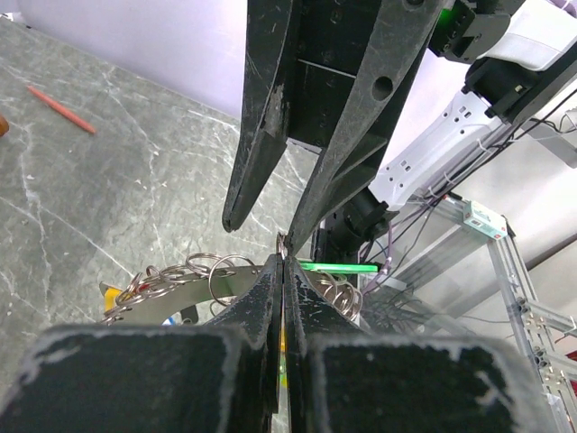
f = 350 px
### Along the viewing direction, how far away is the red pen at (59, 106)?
597 mm

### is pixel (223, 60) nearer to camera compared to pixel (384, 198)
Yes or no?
no

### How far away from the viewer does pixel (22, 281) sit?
425 mm

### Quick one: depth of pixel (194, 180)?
630 mm

